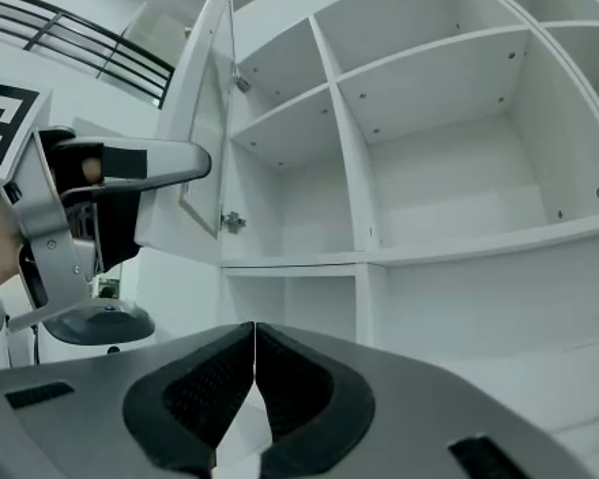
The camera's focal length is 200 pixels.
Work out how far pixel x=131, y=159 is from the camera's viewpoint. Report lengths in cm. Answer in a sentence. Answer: Along the camera's viewing axis, pixel x=131, y=159 is 9.3 cm out.
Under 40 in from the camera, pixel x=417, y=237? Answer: yes
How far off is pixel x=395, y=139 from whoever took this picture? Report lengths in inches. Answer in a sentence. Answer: Pixel x=395, y=139 sits 19.0 in from the camera.
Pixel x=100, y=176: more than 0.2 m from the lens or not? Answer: no
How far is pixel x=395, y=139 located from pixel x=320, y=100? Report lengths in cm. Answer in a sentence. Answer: A string stretched from pixel x=395, y=139 to pixel x=320, y=100 would measure 23.7 cm.
